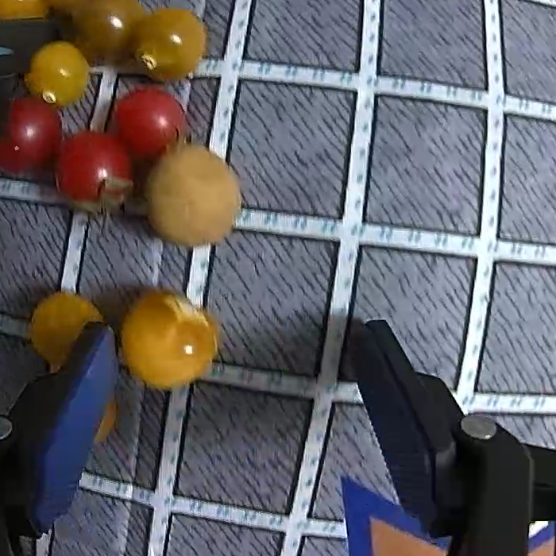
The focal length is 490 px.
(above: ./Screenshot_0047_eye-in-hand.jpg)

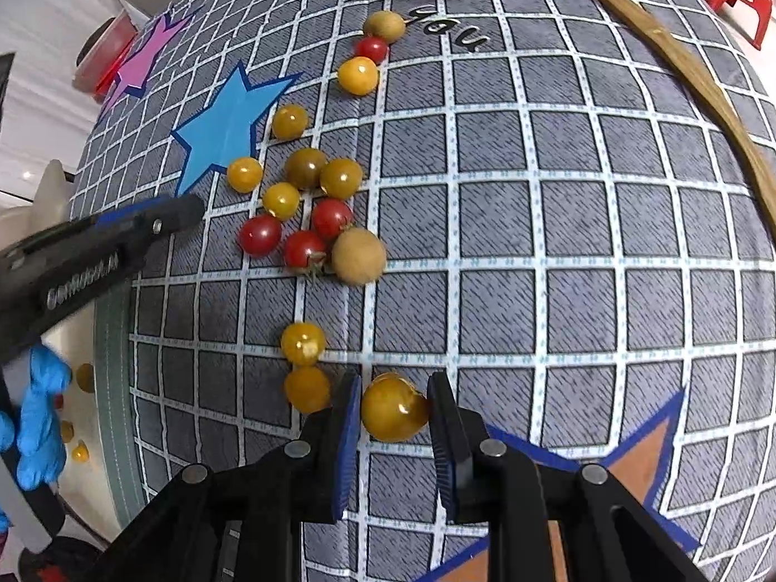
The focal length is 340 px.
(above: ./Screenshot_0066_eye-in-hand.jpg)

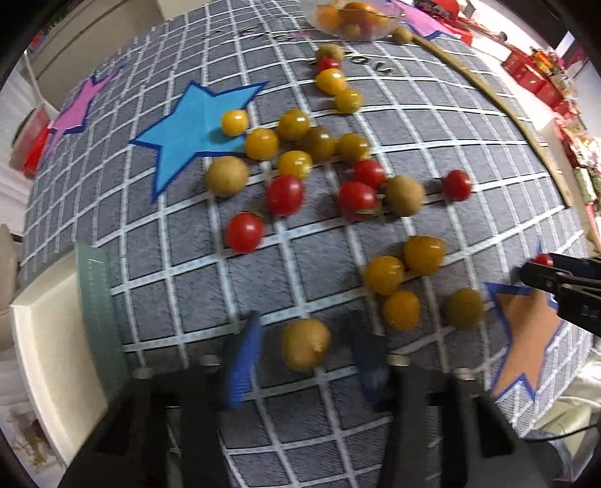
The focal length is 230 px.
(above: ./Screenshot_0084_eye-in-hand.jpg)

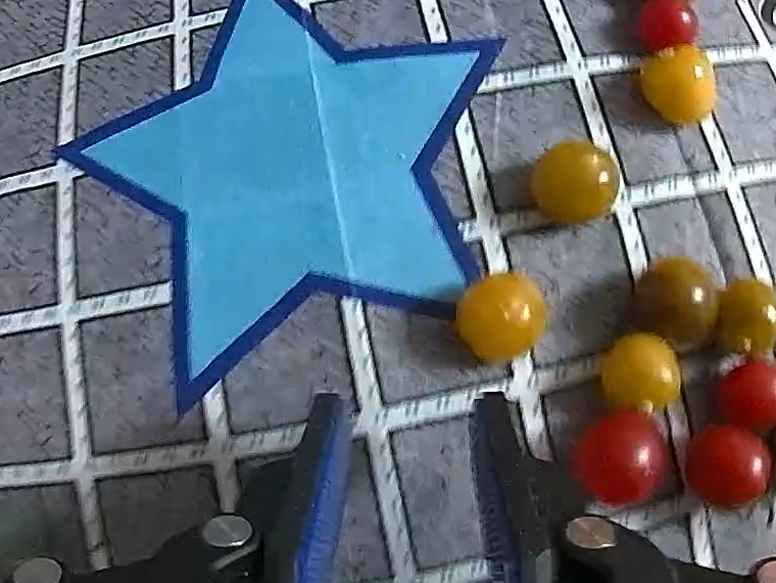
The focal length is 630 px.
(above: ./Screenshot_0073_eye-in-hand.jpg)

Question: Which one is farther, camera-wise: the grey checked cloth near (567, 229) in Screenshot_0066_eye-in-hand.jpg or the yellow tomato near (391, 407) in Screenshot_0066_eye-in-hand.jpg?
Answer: grey checked cloth

